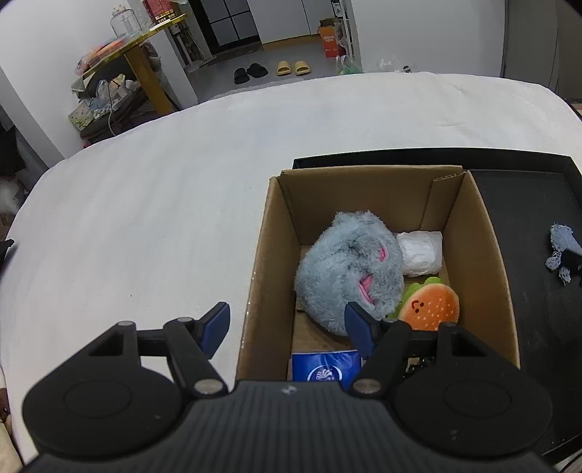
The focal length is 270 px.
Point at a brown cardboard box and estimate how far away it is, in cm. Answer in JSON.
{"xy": [411, 197], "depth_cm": 20.0}
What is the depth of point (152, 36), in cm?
108.5
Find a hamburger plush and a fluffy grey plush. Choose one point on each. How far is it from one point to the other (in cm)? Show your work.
Hamburger plush: pixel (427, 304), depth ≈ 17.6 cm
Fluffy grey plush: pixel (356, 248), depth ≈ 18.8 cm
Difference across the image ≈ 6.7 cm
Depth difference = 18.8 − 17.6 = 1.2 cm
Distance = √(difference across the image² + depth difference²) = √(6.7² + 1.2²) = 6.8 cm
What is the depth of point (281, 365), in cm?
18.6
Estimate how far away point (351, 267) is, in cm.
18.3
